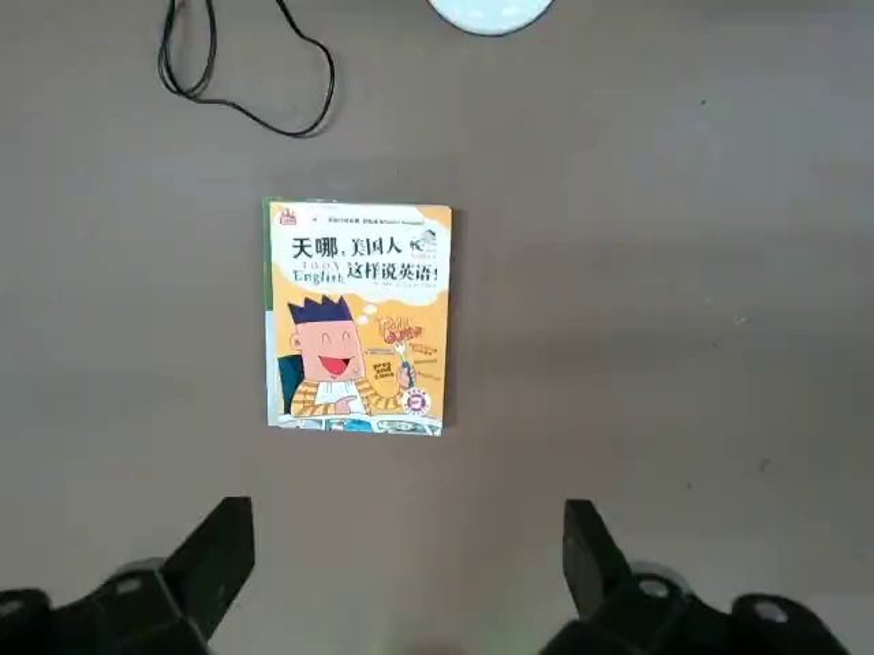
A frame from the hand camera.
how far is the illustrated book away from the gripper tips
A) 233 millimeters
B) 391 millimeters
B
